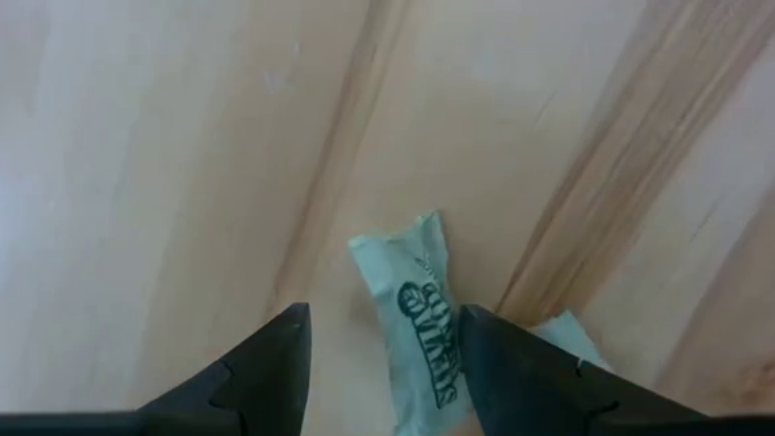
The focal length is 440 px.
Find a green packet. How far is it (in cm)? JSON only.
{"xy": [401, 261], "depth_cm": 10.7}
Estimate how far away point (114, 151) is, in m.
0.11
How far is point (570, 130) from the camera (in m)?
0.10
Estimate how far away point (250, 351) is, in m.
0.08
